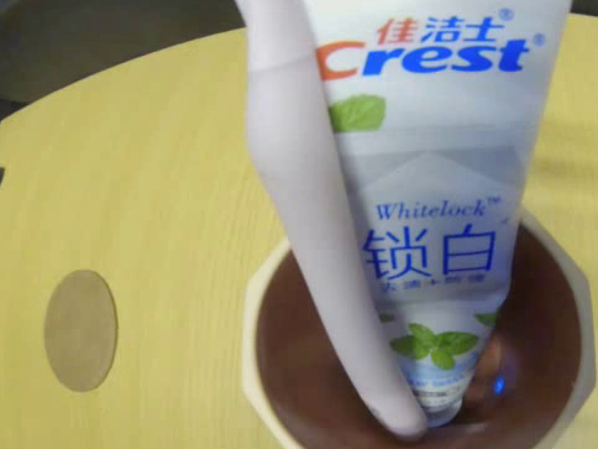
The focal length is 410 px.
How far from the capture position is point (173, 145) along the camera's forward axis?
0.319 m

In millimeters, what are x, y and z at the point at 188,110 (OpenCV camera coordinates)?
(-100, -113, 333)

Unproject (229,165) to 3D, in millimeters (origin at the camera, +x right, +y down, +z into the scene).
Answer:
(-51, -49, 289)

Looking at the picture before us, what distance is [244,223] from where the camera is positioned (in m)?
0.262

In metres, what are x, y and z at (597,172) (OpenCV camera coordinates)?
(0.179, -0.046, 0.202)

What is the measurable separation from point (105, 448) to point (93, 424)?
2.2 cm

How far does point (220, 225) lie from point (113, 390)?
15.2 cm

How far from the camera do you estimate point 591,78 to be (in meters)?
0.232

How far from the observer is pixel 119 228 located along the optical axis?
300 mm

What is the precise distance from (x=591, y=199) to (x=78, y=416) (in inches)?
15.79

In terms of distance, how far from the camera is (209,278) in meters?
0.253

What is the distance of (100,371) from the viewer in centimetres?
25.4

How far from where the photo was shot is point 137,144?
1.103ft

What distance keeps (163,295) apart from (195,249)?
40 mm

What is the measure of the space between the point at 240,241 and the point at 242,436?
13.3cm

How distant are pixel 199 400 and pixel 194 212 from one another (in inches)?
5.50

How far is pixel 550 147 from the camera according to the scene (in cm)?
22.0

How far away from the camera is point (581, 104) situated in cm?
22.6
